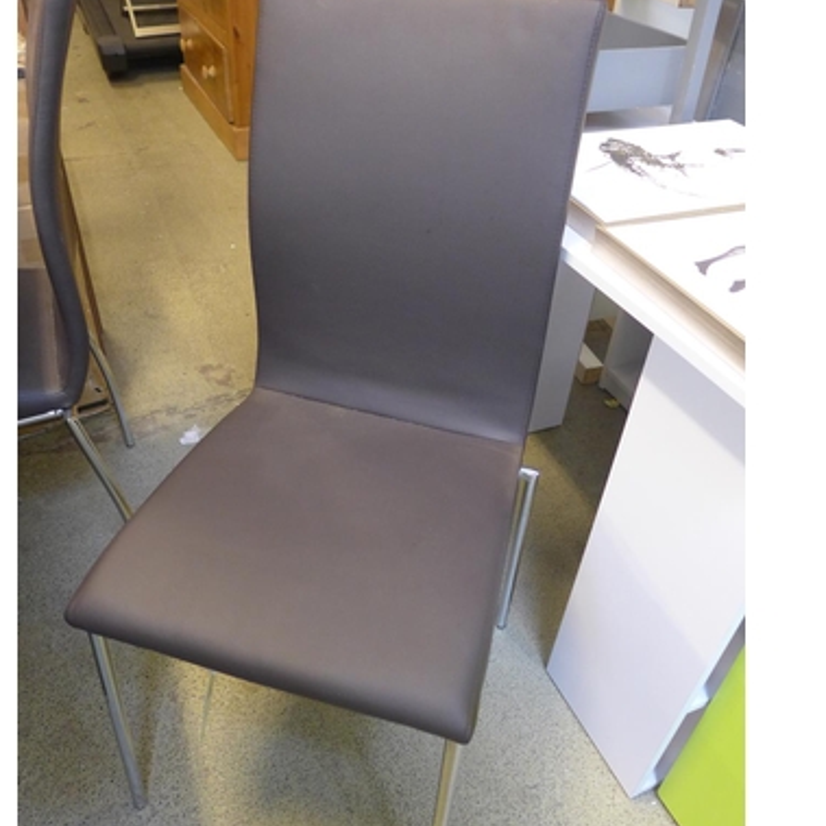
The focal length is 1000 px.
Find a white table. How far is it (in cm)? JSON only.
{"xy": [652, 515], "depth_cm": 122.5}
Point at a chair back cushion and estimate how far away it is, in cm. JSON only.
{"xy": [49, 164], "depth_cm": 117.2}
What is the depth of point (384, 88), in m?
1.17
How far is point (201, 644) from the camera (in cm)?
107.8
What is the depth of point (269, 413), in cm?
134.4
